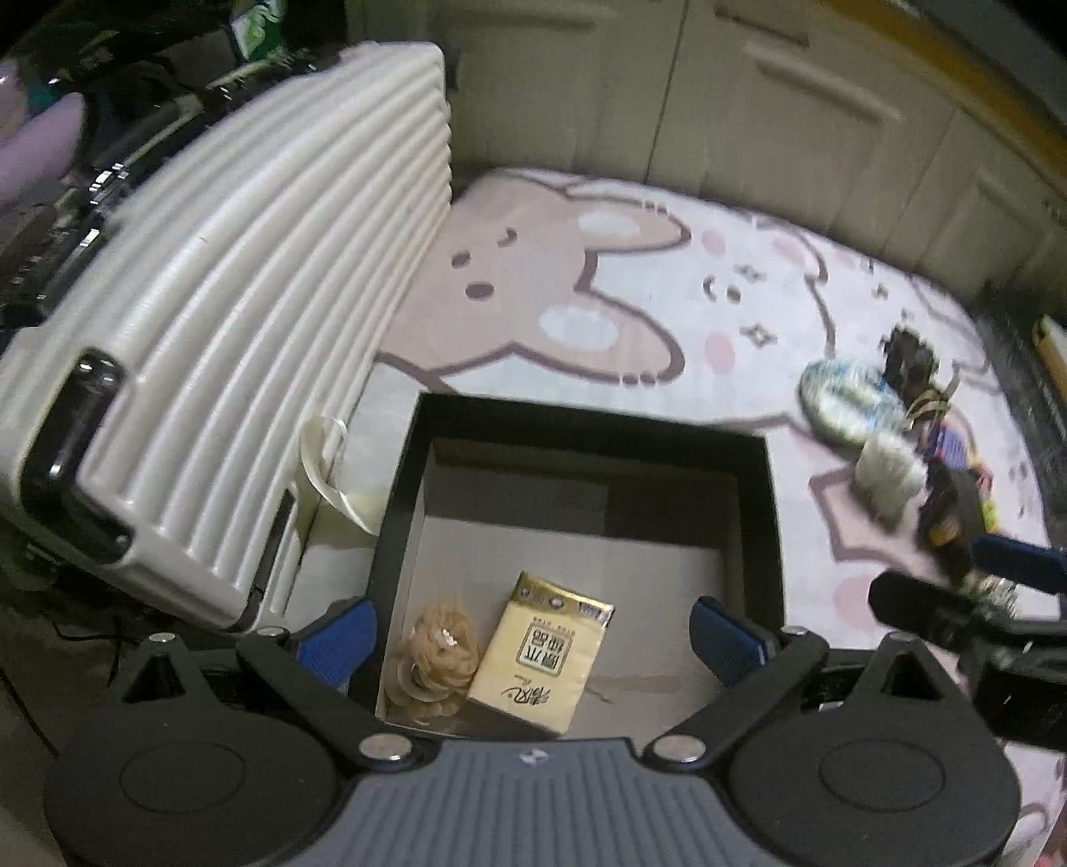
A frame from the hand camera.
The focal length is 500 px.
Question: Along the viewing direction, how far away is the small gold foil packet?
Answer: The camera is 237 millimeters from the small gold foil packet.

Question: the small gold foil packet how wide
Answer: I'd estimate 52 millimeters.

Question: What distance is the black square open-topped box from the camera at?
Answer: The depth is 306 millimeters.

